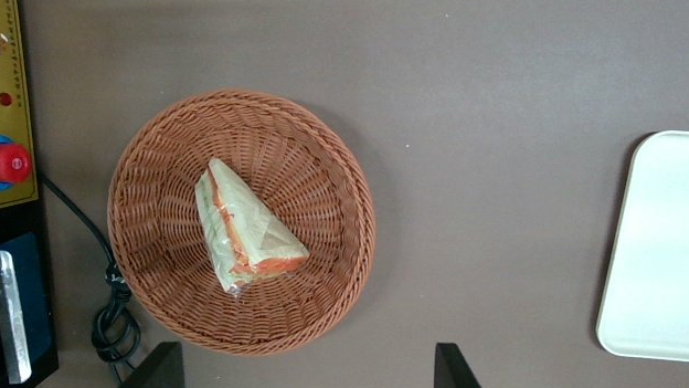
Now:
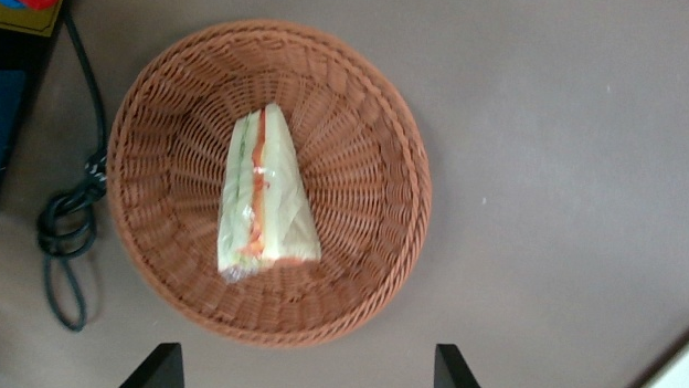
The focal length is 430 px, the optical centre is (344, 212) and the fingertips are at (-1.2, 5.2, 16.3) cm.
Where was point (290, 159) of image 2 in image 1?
[244, 190]
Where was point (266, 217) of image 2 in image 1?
[239, 236]
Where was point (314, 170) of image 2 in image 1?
[268, 191]
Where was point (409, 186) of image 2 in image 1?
[338, 164]
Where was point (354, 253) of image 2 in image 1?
[333, 238]
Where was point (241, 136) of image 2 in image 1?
[201, 193]
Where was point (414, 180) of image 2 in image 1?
[338, 157]
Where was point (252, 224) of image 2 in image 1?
[232, 246]
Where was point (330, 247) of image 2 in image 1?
[312, 242]
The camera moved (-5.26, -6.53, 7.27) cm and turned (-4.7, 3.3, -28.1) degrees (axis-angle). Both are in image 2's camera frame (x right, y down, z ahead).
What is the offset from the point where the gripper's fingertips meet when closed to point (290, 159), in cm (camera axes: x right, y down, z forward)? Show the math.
Match in image 1: (244, 190)
Lens distortion: small
Corrected for the turn = (244, 190) rotated by (4.7, -3.3, 28.1) degrees = (249, 103)
Parallax in y = 103 - 159 = -56 px
Pixels from centre = 103 - 212 = -109 px
Depth = (focal length * move down - pixels from centre * move ahead) / parallax = (430 * (-6.53) - (-109) * 7.27) / (-56) = (-2807.9 - (-792.43)) / (-56) = -2015.47 / (-56) = 36.0 cm
Right of the camera = (x - centre x) * depth / focal length = (290 - 344) * 36.0 / 430 = -4.5 cm
Down from the camera = (y - centre y) * depth / focal length = (159 - 212) * 36.0 / 430 = -4.4 cm
Offset = (right, down, depth) - fingertips = (-4.5, -4.4, 36.0) - (-1.2, 5.2, 16.3) = (-3.3, -9.6, 19.7) cm
If I closed now, would that point be between the fingertips? no
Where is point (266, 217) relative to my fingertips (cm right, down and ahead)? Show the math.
Match in image 1: (239, 236)
Lens distortion: small
Corrected for the turn = (239, 236) rotated by (4.7, -3.3, 28.1) degrees = (223, 143)
Parallax in y = 143 - 217 = -74 px
Pixels from centre = 143 - 212 = -69 px
Depth = (focal length * move down - pixels from centre * move ahead) / parallax = (430 * (-6.53) - (-69) * 7.27) / (-74) = (-2807.9 - (-501.63)) / (-74) = -2306.27 / (-74) = 31.2 cm
Right of the camera = (x - centre x) * depth / focal length = (266 - 344) * 31.2 / 430 = -5.7 cm
Down from the camera = (y - centre y) * depth / focal length = (217 - 212) * 31.2 / 430 = 0.4 cm
Offset = (right, down, depth) - fingertips = (-5.7, 0.4, 31.2) - (-1.2, 5.2, 16.3) = (-4.5, -4.8, 14.9) cm
If I closed now, would that point be between the fingertips? no
